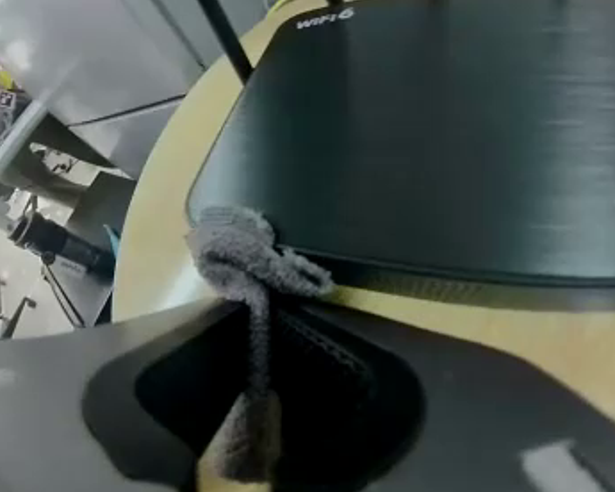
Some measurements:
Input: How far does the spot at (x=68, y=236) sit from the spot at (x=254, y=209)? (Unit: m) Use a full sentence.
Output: Measured point to point, the spot at (x=254, y=209) and the spot at (x=68, y=236) are 0.604 m apart.
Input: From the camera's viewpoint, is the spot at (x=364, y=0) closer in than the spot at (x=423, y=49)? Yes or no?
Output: no
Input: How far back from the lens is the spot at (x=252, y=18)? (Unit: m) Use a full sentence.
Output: From the viewpoint of this photo, the spot at (x=252, y=18) is 0.383 m away.
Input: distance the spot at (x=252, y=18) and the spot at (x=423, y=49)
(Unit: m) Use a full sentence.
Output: The direct distance between the spot at (x=252, y=18) and the spot at (x=423, y=49) works out to 0.466 m.
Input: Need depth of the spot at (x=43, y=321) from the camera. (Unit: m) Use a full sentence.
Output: The spot at (x=43, y=321) appears at a camera distance of 1.263 m.
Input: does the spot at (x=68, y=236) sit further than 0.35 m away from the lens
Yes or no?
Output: yes
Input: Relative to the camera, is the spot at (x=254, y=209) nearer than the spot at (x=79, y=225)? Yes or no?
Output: yes
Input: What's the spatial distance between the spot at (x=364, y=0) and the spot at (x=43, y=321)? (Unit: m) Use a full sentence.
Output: Measured point to point, the spot at (x=364, y=0) and the spot at (x=43, y=321) are 2.132 m apart.
